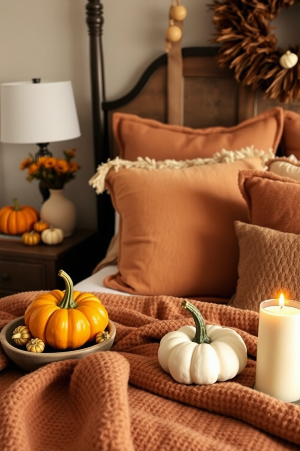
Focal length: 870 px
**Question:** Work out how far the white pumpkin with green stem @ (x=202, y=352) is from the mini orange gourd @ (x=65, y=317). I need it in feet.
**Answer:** About 1 ft.

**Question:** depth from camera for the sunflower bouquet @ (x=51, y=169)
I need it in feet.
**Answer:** About 10 ft.

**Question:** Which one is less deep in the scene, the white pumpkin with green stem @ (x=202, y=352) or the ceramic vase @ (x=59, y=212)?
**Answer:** The white pumpkin with green stem.

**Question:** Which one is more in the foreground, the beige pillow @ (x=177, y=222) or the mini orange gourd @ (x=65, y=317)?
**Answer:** The mini orange gourd.

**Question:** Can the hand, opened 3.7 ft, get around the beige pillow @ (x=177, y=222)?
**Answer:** Yes.

